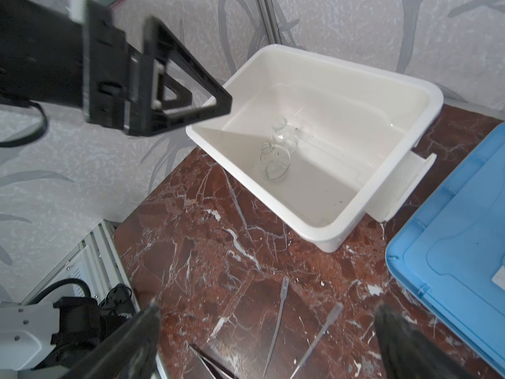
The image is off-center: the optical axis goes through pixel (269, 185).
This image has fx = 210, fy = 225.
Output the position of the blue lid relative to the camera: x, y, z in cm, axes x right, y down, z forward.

(30.9, 8.3, 30.3)

